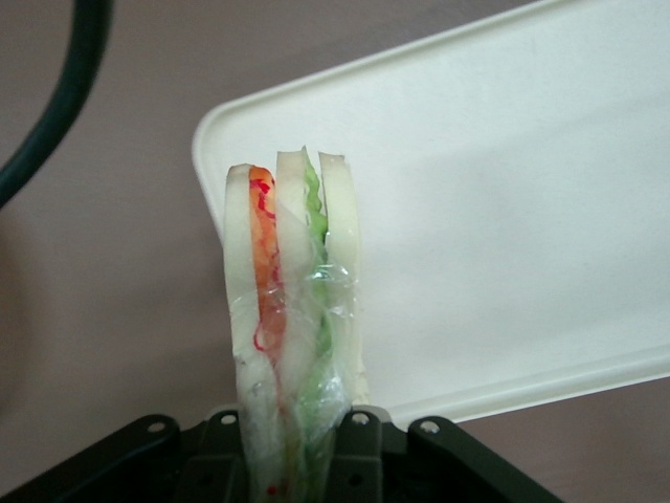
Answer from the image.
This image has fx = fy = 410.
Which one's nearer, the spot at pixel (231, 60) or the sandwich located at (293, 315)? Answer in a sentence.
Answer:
Depth-wise, of the spot at pixel (231, 60) and the sandwich located at (293, 315), the nearer is the sandwich located at (293, 315).
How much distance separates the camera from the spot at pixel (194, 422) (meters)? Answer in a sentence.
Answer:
Measured from the camera, the spot at pixel (194, 422) is 0.333 meters away.
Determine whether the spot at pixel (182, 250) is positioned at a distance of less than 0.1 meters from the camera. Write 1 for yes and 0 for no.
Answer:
0
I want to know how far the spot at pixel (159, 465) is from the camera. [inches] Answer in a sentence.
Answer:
The estimated depth of the spot at pixel (159, 465) from the camera is 4.1 inches.
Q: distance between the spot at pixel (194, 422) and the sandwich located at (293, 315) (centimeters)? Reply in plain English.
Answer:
Straight-line distance, the spot at pixel (194, 422) to the sandwich located at (293, 315): 25.9 centimeters.
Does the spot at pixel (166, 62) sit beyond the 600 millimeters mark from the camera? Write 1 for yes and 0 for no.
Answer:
0
